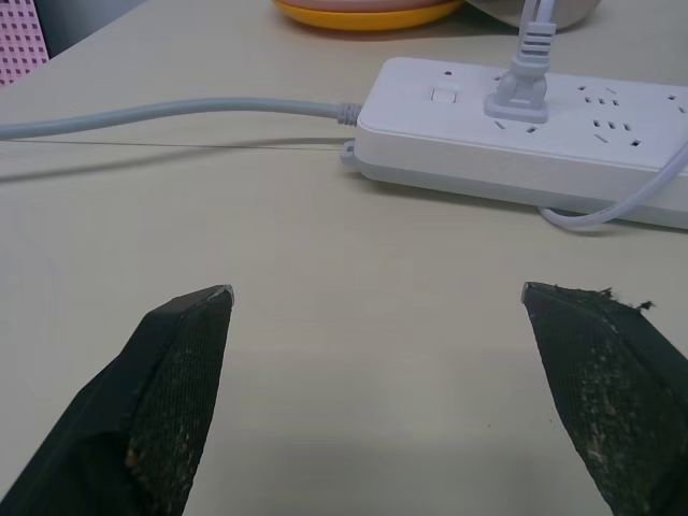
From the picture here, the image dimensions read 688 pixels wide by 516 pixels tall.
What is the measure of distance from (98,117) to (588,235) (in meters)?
0.253

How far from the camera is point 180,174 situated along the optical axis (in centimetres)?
22.4

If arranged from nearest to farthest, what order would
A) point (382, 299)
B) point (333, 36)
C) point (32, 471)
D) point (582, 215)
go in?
point (32, 471) < point (382, 299) < point (582, 215) < point (333, 36)

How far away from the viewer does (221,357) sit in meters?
0.095

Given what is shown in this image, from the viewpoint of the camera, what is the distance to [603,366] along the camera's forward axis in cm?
7.1

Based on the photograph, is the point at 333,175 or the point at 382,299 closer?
the point at 382,299

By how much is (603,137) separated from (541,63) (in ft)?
0.141

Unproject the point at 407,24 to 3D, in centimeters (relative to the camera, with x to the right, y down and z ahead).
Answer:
(5.4, -20.0, 35.6)

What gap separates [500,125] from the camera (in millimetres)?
193

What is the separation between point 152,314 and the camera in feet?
0.250

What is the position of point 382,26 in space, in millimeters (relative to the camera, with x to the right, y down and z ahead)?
(32, -194, 350)

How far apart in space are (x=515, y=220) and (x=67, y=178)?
0.757 feet

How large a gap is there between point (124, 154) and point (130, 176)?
0.024 metres

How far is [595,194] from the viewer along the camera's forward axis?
0.606ft

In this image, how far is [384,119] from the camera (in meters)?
0.198

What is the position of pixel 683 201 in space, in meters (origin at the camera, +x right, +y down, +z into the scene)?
(0.143, -0.025, 0.177)

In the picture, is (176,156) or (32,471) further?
(176,156)

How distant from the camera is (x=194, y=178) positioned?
222 millimetres

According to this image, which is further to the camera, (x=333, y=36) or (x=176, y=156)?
(x=333, y=36)

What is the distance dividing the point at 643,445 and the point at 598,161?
0.147 metres

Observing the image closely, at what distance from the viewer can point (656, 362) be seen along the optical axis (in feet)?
0.203

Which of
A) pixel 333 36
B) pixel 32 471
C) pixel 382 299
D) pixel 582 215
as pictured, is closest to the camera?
pixel 32 471
